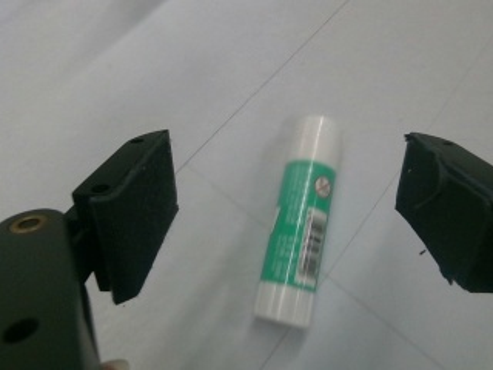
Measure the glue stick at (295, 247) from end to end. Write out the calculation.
Actual span ≈ 9.5 cm
Endpoints: (280, 323), (321, 116)
Span in pixels = √((321 - 280)² + (323 - 116)²) = 211 px
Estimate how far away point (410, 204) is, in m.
0.095
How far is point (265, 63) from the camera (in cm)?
20.2
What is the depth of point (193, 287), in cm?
15.5
